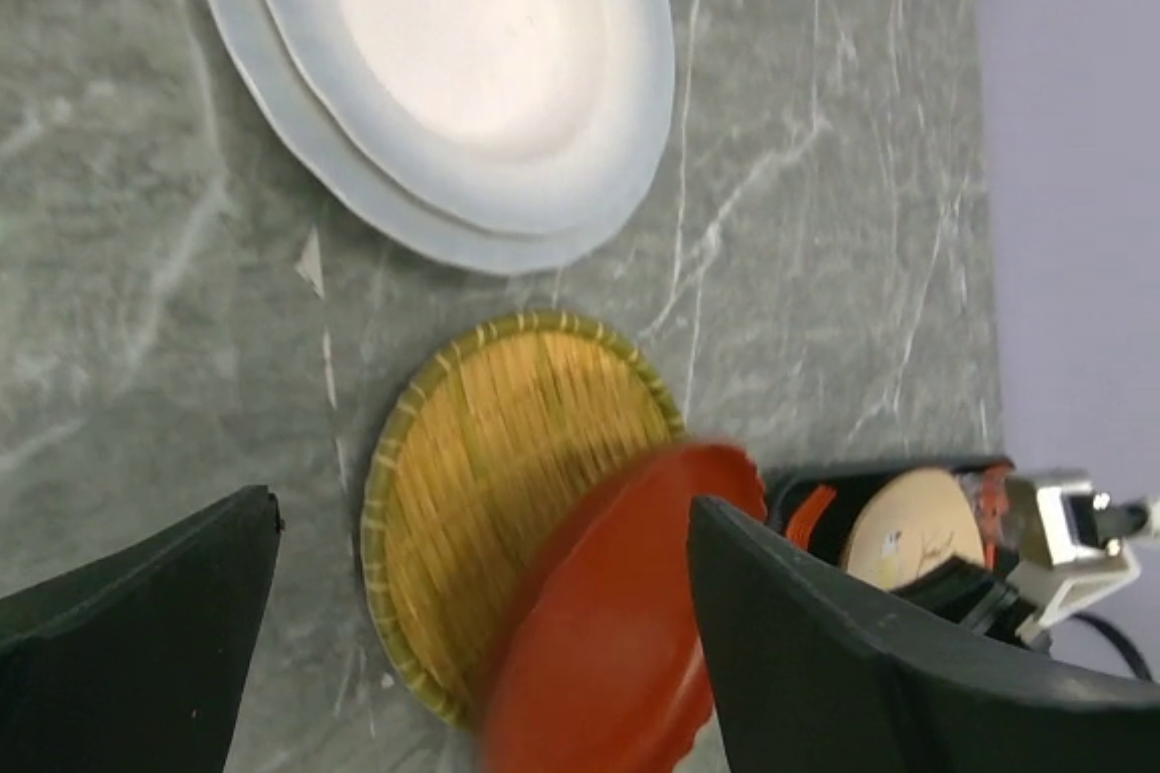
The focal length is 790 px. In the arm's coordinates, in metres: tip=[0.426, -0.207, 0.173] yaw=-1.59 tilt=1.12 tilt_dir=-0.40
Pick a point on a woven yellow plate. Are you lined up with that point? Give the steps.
Woven yellow plate: pixel (540, 401)
Going straight down, the gripper lands at: (223, 501)
Offset right in the picture ≈ 0.126 m
Offset up in the picture ≈ 0.043 m
Picture right, in the arm's axes = (cos(yaw), sin(yaw)) = (cos(-1.59), sin(-1.59)) = (-0.019, -1.000)
Picture up, in the arm's axes = (-sin(yaw), cos(yaw)) = (1.000, -0.019)
Move = offset right × picture right + offset up × picture up = 0.126 × (-0.019, -1.000) + 0.043 × (1.000, -0.019) = (0.041, -0.127) m
Target = tip + move = (0.426, -0.207) + (0.041, -0.127) = (0.467, -0.334) m
Length of the move = √(0.041² + (-0.127)²) = 0.133 m
Lined up (within 0.02 m)? 0.133 ≥ 0.02, so no
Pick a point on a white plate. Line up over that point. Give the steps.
White plate: pixel (496, 63)
Going straight down, the gripper lands at: (223, 501)
Offset right in the picture ≈ 0.090 m
Offset up in the picture ≈ 0.178 m
Picture right, in the arm's axes = (cos(yaw), sin(yaw)) = (cos(-1.59), sin(-1.59)) = (-0.019, -1.000)
Picture up, in the arm's axes = (-sin(yaw), cos(yaw)) = (1.000, -0.019)
Move = offset right × picture right + offset up × picture up = 0.090 × (-0.019, -1.000) + 0.178 × (1.000, -0.019) = (0.176, -0.093) m
Target = tip + move = (0.426, -0.207) + (0.176, -0.093) = (0.602, -0.300) m
Length of the move = √(0.176² + (-0.093)²) = 0.199 m
Lined up before moving (within 0.02 m)? 0.199 ≥ 0.02, so no
